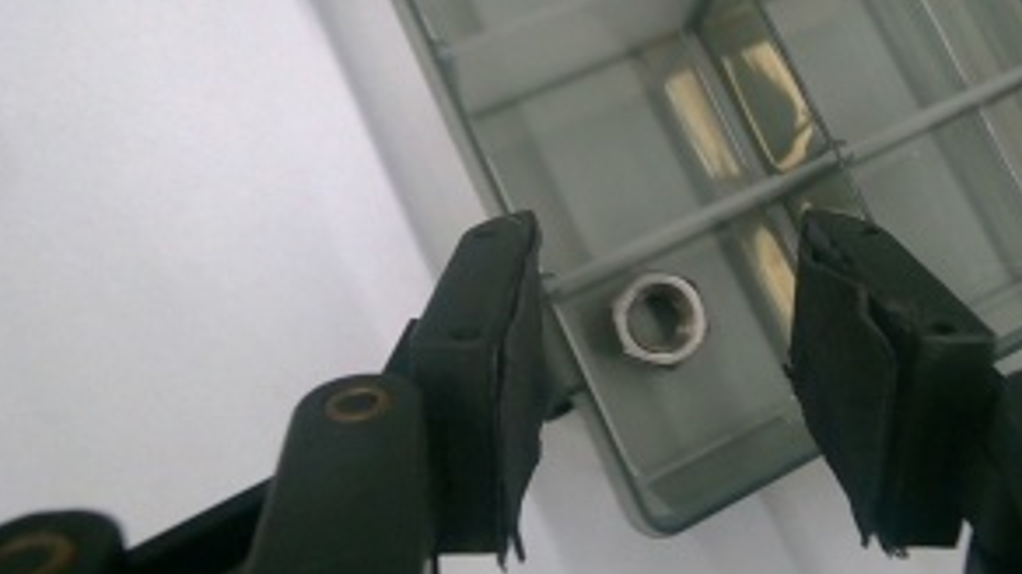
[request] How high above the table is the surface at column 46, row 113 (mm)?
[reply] 0
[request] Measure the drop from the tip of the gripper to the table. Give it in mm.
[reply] 69
